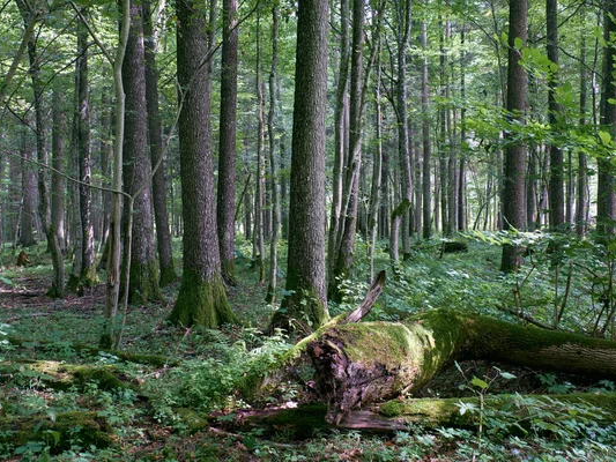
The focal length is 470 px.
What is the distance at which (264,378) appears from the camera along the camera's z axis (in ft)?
15.5

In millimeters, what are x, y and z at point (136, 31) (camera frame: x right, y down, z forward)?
(-3708, -4319, 10052)

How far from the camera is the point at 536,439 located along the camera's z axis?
12.5ft

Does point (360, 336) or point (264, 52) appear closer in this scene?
point (360, 336)

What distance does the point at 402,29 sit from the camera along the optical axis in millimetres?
13211

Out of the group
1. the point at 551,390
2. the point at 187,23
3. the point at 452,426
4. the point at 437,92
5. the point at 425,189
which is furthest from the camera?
the point at 437,92

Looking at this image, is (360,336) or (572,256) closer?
(360,336)

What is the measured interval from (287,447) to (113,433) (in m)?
1.44

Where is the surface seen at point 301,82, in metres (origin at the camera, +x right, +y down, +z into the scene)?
(-0.10, -2.20, 6.91)

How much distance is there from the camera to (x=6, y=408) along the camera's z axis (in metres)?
4.02

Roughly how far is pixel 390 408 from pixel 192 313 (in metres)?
5.01

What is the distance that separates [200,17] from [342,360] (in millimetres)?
7107

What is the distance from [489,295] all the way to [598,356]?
8.96 ft

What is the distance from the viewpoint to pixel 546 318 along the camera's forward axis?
717 cm

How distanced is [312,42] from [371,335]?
4.54 meters

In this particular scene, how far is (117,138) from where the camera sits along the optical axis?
17.5ft

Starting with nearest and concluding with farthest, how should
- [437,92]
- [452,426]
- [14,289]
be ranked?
[452,426] < [14,289] < [437,92]

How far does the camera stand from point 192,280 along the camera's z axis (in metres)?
8.53

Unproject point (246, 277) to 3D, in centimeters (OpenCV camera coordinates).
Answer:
(-199, 152, 1513)

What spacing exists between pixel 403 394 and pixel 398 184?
96.3 ft

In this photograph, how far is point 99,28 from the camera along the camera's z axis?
11656 mm

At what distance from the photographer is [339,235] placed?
9314 millimetres

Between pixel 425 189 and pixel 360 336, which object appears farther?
pixel 425 189
